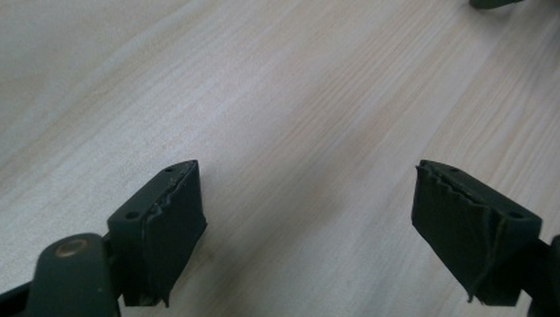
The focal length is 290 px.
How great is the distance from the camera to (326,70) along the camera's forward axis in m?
0.134

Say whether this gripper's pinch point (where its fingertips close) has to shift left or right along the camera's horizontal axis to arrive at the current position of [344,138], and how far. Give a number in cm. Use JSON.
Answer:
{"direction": "right", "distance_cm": 1.9}

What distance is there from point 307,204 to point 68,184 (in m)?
0.088

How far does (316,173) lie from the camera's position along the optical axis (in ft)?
0.405

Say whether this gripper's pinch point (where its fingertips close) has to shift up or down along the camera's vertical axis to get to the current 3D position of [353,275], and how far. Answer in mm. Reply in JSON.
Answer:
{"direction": "down", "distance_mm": 41}

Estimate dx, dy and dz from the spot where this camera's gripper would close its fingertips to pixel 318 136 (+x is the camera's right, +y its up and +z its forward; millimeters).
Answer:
(8, 17, 14)

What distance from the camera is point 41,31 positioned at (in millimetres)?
105

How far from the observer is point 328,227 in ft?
0.395

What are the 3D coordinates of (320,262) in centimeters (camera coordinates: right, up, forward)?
(1.6, -4.2, 11.7)

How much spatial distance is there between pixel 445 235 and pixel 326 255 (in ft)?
0.165

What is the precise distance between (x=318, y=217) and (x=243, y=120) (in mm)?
51

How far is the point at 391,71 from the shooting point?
144mm

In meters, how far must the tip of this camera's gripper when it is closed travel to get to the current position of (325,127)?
0.028

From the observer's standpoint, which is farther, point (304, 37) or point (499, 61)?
point (499, 61)

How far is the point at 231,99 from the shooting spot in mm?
119

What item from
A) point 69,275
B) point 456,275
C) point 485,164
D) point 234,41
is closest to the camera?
point 69,275

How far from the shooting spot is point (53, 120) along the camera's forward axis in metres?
0.101

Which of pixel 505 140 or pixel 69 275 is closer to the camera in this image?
pixel 69 275

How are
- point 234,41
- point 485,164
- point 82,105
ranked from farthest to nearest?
point 485,164 > point 234,41 > point 82,105

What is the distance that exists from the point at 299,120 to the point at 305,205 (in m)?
0.037

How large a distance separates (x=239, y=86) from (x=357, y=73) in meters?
0.058

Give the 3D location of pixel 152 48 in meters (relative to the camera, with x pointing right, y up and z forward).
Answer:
(-0.051, 0.044, 0.115)

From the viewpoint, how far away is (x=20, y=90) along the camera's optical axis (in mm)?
100

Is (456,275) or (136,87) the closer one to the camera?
(456,275)

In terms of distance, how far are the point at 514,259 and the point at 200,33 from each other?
0.421ft

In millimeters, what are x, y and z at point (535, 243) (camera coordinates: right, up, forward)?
(56, -18, 62)

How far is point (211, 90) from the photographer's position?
11.8 cm
